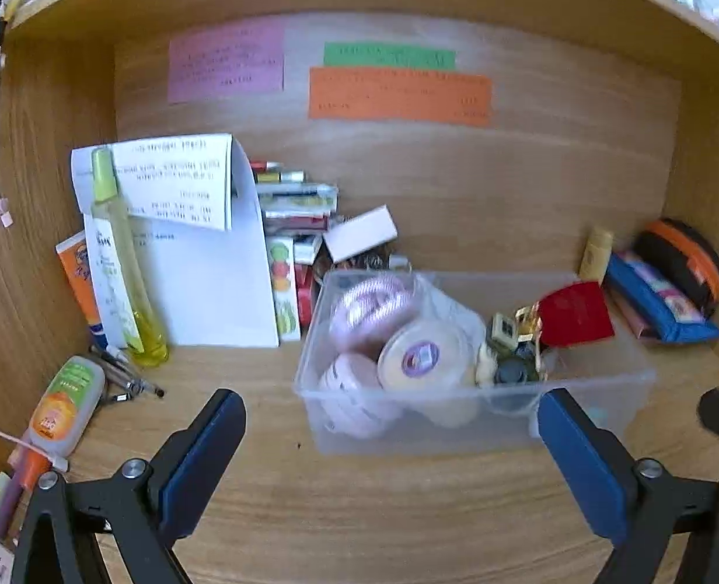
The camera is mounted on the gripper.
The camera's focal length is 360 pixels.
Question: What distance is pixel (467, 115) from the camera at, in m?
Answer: around 0.361 m

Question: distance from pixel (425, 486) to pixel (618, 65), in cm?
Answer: around 52.8 cm

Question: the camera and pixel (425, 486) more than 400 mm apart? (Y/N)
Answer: N

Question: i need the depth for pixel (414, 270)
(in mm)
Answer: around 453 mm

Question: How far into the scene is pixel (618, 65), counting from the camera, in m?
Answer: around 0.306 m

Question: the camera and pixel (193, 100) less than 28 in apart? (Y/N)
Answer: Y

